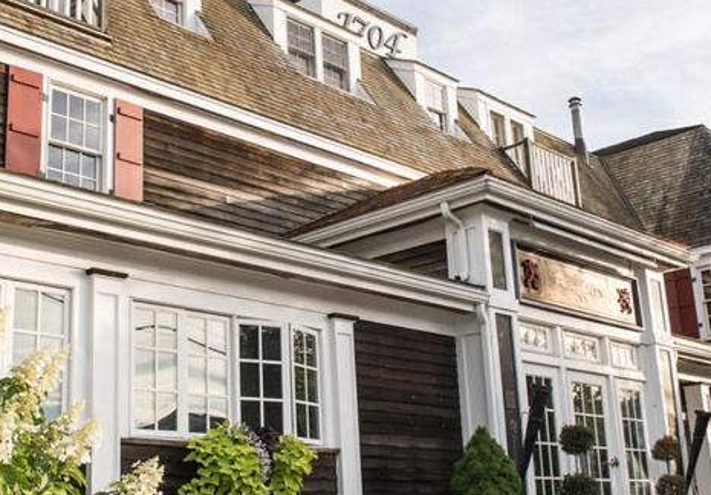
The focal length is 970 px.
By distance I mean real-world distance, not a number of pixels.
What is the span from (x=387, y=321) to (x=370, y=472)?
5.64ft

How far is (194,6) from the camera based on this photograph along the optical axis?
14380mm

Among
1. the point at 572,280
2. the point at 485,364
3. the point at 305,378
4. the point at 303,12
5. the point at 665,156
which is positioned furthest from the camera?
the point at 665,156

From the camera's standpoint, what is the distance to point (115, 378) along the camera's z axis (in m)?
7.94

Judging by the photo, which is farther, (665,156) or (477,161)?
(665,156)

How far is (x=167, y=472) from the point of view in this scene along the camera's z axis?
26.6 ft

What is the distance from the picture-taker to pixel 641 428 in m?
14.2

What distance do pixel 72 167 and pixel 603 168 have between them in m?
18.0

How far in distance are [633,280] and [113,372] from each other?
928 cm

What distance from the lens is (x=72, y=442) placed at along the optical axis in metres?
4.21

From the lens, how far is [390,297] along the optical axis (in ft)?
34.8

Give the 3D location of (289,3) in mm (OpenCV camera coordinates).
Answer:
(-1116, -4073, 16272)

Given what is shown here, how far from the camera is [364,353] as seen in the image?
1037 centimetres

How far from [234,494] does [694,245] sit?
56.3 ft

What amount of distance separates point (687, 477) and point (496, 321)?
439 cm

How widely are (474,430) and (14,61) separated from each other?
6.72 meters

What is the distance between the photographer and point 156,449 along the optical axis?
8.08m

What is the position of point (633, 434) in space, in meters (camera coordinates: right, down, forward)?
(3.87, 2.64, 14.06)

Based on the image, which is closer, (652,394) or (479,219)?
(479,219)

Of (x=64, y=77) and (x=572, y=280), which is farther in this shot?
(x=572, y=280)

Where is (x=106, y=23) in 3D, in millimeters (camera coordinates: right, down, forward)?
(-3157, -2843, 12063)

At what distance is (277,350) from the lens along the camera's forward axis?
9.47m

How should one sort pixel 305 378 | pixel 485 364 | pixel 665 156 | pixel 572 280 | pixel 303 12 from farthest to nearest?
1. pixel 665 156
2. pixel 303 12
3. pixel 572 280
4. pixel 485 364
5. pixel 305 378
